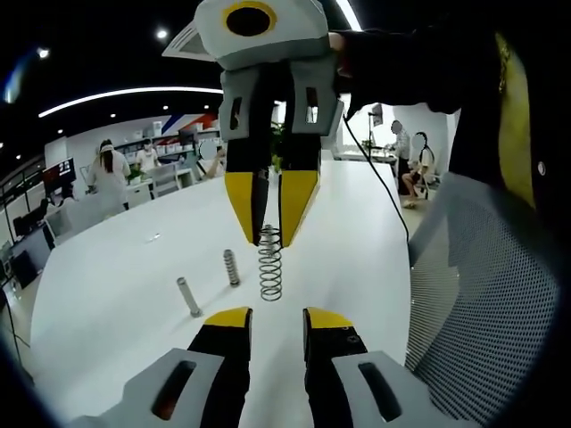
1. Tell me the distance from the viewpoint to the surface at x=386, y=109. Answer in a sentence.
The surface at x=386, y=109 has a depth from the camera of 3.68 m.
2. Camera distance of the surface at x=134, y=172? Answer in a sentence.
In camera coordinates, the surface at x=134, y=172 has a depth of 2.60 m.
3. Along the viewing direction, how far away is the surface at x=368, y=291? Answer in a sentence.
The camera is separated from the surface at x=368, y=291 by 0.23 m.
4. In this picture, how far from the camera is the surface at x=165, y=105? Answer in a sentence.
The surface at x=165, y=105 sits 3.96 m from the camera.
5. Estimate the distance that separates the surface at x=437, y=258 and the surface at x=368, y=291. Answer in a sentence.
Measured in 3D, the distance from the surface at x=437, y=258 to the surface at x=368, y=291 is 0.14 m.
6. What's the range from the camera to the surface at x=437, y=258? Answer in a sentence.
The surface at x=437, y=258 sits 0.23 m from the camera.
